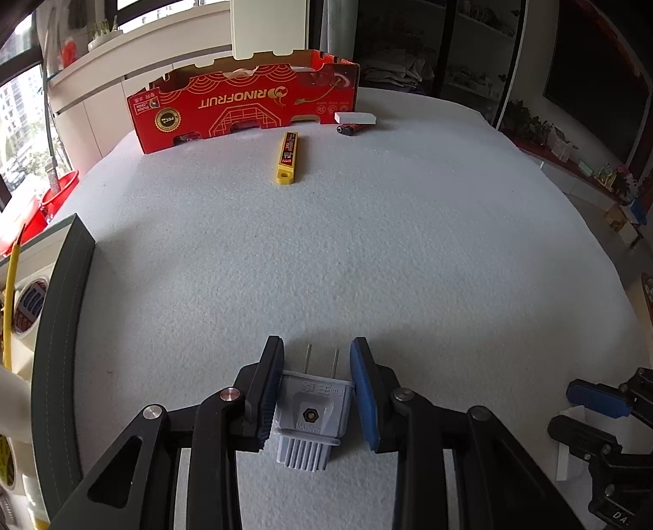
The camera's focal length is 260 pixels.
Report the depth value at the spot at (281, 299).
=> About 5.7 inches.
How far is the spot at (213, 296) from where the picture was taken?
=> About 5.6 inches.
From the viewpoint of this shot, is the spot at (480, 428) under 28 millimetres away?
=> No.
